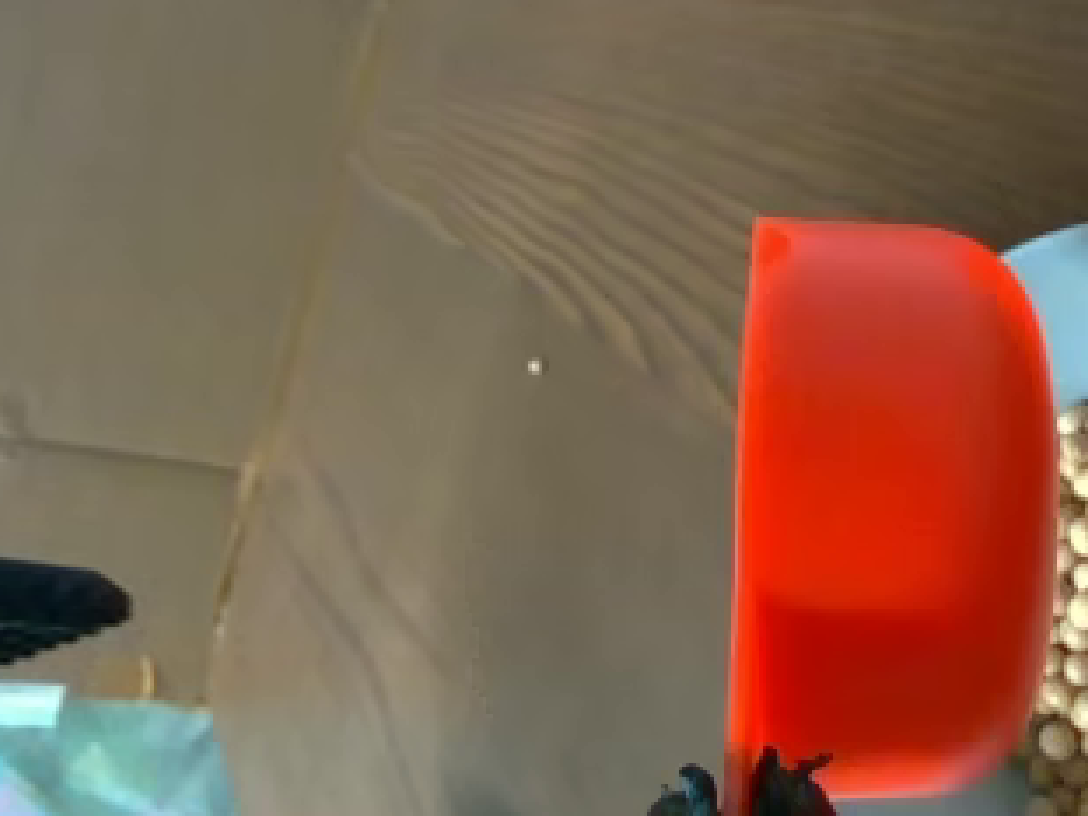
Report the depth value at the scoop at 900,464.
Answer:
11.5 cm
